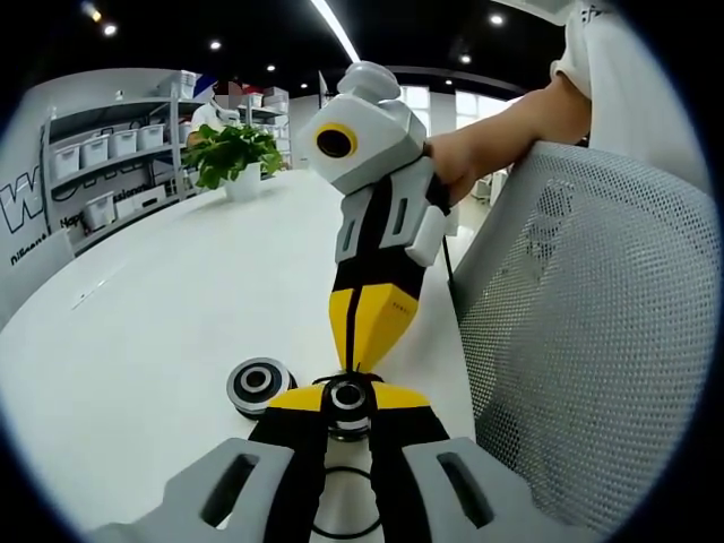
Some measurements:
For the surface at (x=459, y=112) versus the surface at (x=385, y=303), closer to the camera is the surface at (x=385, y=303).
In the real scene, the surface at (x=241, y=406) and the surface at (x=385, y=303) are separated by 10.0 centimetres, point to point.
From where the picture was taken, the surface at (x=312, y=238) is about 38.3 centimetres away.
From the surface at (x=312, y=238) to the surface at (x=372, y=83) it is 28.6 centimetres.
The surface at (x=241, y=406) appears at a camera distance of 11.0 centimetres.
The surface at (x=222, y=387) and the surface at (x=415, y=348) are 14.8 centimetres apart.
